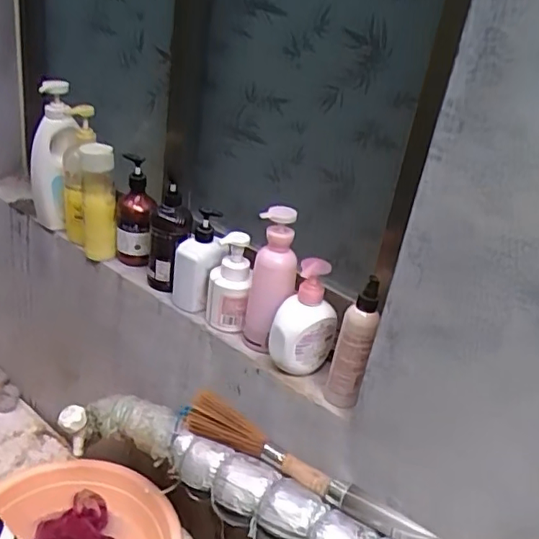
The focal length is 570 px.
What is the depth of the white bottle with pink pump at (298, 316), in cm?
81.4
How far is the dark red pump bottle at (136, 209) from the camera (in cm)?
101.6
